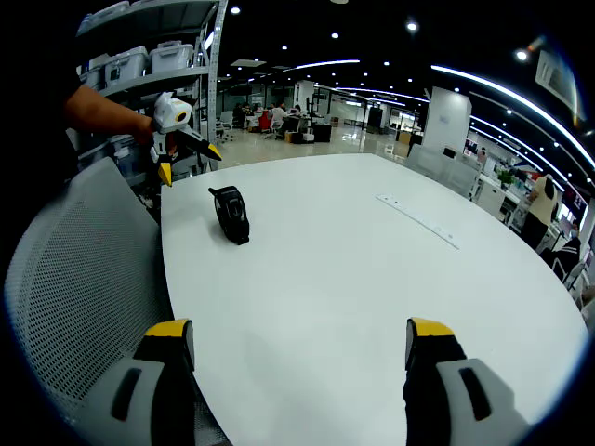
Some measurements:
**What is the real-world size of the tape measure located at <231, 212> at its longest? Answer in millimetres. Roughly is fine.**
110 mm.

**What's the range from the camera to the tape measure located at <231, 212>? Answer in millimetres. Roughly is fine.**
327 mm.

